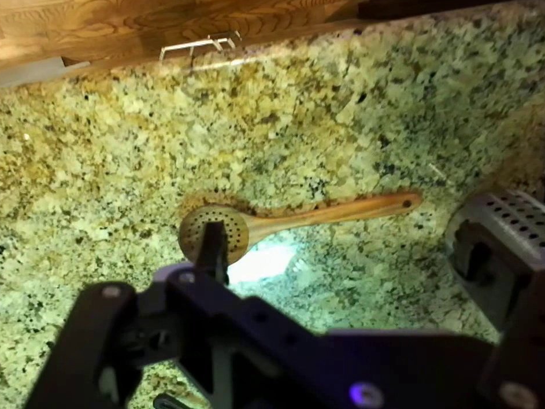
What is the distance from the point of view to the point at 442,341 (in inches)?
3.64

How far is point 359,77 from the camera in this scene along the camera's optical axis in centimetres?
43.7

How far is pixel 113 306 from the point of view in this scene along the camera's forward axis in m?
0.10

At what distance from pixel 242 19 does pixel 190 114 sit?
99.9cm

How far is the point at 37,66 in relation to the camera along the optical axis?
1.25 metres

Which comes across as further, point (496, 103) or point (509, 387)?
point (496, 103)

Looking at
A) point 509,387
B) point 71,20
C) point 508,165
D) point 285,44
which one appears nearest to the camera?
point 509,387

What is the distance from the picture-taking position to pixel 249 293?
1.769 ft

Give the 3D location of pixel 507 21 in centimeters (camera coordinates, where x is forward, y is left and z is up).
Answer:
(42.3, -23.1, 18.0)

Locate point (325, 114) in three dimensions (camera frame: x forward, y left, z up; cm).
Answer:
(45.1, -5.6, 9.6)

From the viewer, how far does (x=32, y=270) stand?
1.677 ft

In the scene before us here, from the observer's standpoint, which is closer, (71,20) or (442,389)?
(442,389)

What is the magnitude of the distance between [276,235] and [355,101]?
0.18 metres

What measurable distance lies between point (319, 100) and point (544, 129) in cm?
25.0

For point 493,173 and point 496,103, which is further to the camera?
point 493,173

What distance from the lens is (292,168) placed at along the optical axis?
0.47 meters

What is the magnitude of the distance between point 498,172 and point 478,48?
0.14 m

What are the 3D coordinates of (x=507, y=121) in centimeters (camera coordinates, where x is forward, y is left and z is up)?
(46.5, -25.4, 9.0)

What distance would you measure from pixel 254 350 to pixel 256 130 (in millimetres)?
384

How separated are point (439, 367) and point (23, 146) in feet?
1.58

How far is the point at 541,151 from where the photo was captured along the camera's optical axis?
0.48m

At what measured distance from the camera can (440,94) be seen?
0.45 metres

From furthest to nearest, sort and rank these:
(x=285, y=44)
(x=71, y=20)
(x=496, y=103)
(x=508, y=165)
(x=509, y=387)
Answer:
1. (x=71, y=20)
2. (x=508, y=165)
3. (x=496, y=103)
4. (x=285, y=44)
5. (x=509, y=387)
